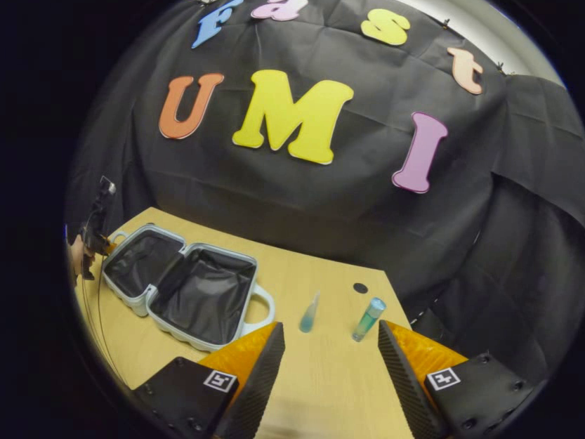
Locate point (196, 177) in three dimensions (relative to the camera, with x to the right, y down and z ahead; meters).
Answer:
(-0.369, -0.189, 0.824)

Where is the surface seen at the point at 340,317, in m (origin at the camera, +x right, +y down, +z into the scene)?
(0.127, 0.305, 0.575)

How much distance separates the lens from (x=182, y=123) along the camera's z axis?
30.10 inches

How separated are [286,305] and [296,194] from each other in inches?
16.07

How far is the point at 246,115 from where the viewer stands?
0.728m

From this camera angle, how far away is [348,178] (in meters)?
0.715

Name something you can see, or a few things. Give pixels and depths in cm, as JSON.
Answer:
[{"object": "suitcase", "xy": [184, 289], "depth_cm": 52.8}]

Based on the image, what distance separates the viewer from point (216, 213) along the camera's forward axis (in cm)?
86.1

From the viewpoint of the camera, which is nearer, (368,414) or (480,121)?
(368,414)

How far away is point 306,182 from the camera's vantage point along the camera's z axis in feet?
2.481

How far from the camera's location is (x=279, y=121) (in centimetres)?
71.3

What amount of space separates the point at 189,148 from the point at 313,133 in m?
0.471

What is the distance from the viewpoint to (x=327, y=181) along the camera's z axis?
2.415 feet

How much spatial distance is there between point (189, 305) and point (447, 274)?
3.420ft

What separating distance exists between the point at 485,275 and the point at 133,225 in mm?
1496

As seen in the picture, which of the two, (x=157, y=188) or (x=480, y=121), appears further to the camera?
(x=157, y=188)

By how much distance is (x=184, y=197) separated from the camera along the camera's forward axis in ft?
2.807

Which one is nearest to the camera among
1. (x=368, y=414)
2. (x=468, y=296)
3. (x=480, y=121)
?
(x=368, y=414)
